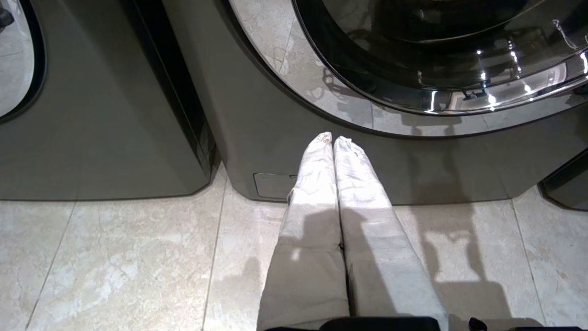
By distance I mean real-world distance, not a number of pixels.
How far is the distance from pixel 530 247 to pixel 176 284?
30.04 inches

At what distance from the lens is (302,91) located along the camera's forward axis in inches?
16.99

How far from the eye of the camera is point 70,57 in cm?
42.1

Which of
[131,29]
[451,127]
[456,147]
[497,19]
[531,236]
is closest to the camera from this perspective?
[497,19]

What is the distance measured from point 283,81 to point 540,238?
69.8cm

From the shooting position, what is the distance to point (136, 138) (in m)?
0.57

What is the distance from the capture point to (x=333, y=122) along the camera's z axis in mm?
492

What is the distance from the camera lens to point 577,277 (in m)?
0.70

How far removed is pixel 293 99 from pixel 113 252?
0.56 metres

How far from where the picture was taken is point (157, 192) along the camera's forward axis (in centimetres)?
75.6

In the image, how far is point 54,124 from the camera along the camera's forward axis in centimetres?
53.3

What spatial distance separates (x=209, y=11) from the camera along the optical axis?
1.155ft

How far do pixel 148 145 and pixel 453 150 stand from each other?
1.685 feet

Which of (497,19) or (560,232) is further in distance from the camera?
(560,232)

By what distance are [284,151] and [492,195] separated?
1.617ft

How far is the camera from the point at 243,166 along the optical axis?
2.125 ft

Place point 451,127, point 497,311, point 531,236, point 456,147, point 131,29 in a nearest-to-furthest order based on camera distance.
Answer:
1. point 131,29
2. point 451,127
3. point 456,147
4. point 497,311
5. point 531,236

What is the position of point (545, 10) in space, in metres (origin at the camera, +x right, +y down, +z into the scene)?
(0.260, -0.160, 0.348)

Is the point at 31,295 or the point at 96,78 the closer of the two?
the point at 96,78

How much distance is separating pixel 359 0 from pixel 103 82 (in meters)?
0.34

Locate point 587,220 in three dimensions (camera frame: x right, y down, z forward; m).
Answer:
(0.671, 0.127, 0.762)

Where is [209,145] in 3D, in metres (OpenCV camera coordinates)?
(-0.181, -0.044, 0.750)
